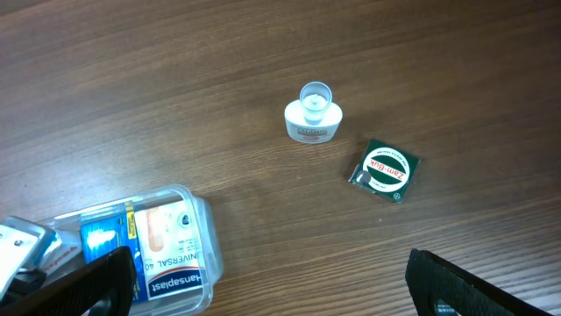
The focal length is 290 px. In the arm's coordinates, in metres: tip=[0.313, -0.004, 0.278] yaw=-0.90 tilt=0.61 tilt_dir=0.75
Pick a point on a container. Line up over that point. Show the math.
Container: at (188, 303)
Going straight down, the gripper lands at: (290, 222)
Gap right in the picture: about -0.131 m
Gap up in the picture: about -0.103 m
Picture right, in the arm's axes = (cos(yaw), sin(yaw)) = (cos(-0.90), sin(-0.90)) = (0.622, -0.783)
Picture up, in the arm's axes = (-sin(yaw), cos(yaw)) = (0.783, 0.622)
Move = gap right * picture right + gap up * picture up = -0.131 * (0.622, -0.783) + (-0.103) * (0.783, 0.622) = (-0.162, 0.039) m
Goal = tip + move = (0.313, -0.004) + (-0.162, 0.039) = (0.151, 0.035) m
Length of the move = sqrt((-0.162)^2 + 0.039^2) = 0.167 m
Lined up before moving (within 0.02 m)? 0.167 >= 0.02, so no
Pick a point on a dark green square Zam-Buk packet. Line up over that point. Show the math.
Dark green square Zam-Buk packet: at (384, 170)
Going straight down, the gripper lands at: (290, 222)
Gap right in the picture: about 0.118 m
Gap up in the picture: about 0.066 m
Picture right, in the arm's axes = (cos(yaw), sin(yaw)) = (cos(-0.90), sin(-0.90)) = (0.622, -0.783)
Picture up, in the arm's axes = (-sin(yaw), cos(yaw)) = (0.783, 0.622)
Move = gap right * picture right + gap up * picture up = 0.118 * (0.622, -0.783) + 0.066 * (0.783, 0.622) = (0.125, -0.051) m
Goal = tip + move = (0.313, -0.004) + (0.125, -0.051) = (0.438, -0.055) m
Length of the move = sqrt(0.125^2 + (-0.051)^2) = 0.135 m
Lined up before moving (within 0.02 m)? 0.135 >= 0.02, so no
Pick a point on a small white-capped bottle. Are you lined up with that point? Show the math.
Small white-capped bottle: at (312, 113)
Going straight down, the gripper lands at: (290, 222)
Gap right in the picture: about 0.023 m
Gap up in the picture: about 0.112 m
Picture right, in the arm's axes = (cos(yaw), sin(yaw)) = (cos(-0.90), sin(-0.90)) = (0.622, -0.783)
Picture up, in the arm's axes = (-sin(yaw), cos(yaw)) = (0.783, 0.622)
Move = gap right * picture right + gap up * picture up = 0.023 * (0.622, -0.783) + 0.112 * (0.783, 0.622) = (0.102, 0.052) m
Goal = tip + move = (0.313, -0.004) + (0.102, 0.052) = (0.415, 0.048) m
Length of the move = sqrt(0.102^2 + 0.052^2) = 0.114 m
Lined up (within 0.02 m)? 0.114 >= 0.02, so no
